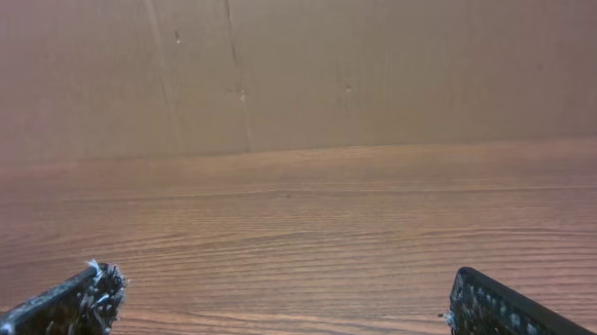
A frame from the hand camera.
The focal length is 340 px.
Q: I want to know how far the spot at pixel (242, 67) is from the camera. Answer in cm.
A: 58.7 centimetres
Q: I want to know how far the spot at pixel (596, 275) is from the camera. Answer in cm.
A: 31.4 centimetres
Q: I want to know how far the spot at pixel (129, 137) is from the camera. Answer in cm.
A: 66.7 centimetres
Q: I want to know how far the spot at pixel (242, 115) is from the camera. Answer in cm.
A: 62.5 centimetres
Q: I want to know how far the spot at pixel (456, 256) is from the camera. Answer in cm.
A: 35.3 centimetres
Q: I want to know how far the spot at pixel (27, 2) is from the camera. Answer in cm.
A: 57.1 centimetres
